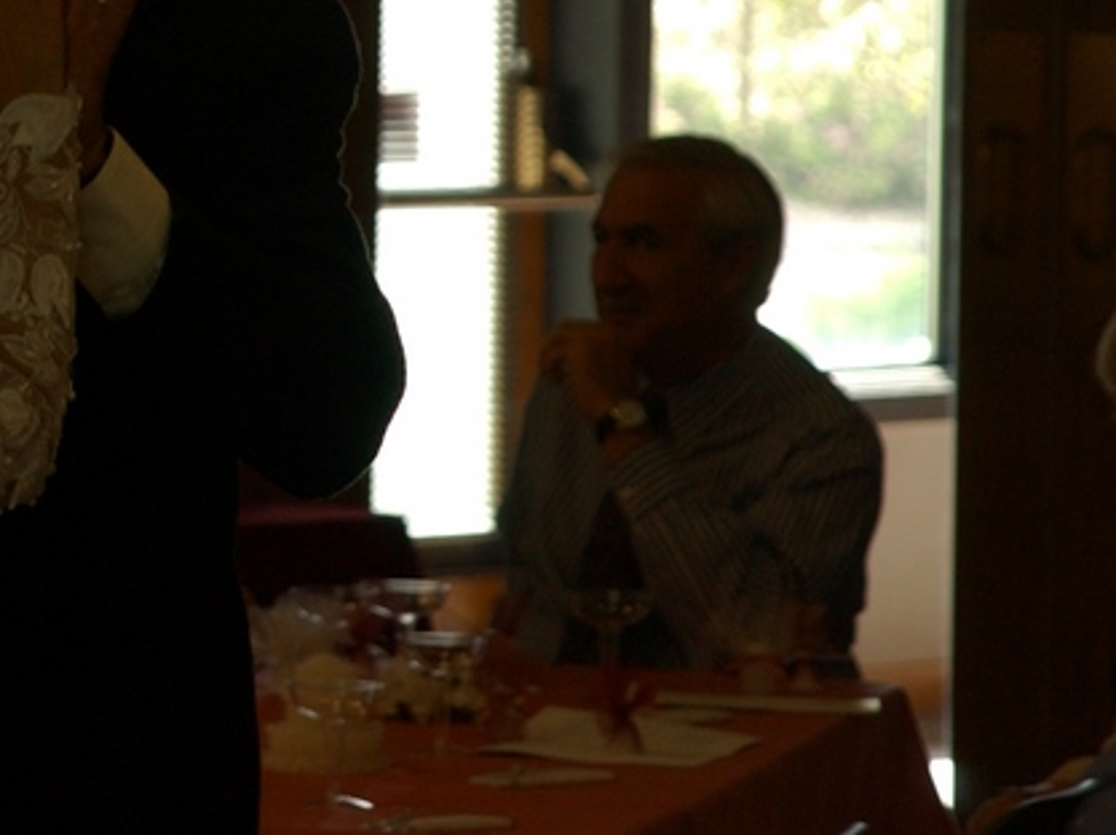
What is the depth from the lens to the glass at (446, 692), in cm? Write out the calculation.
Opposite edges: (437, 629), (437, 754)
True size across the view ≈ 12.3 cm
Apparent size = 754 − 629 = 125 px
Focal length ≈ 10190 px
Distance from the camera = focal length × true size / apparent size = 10190 × 12.3 / 125 = 1002.7 cm
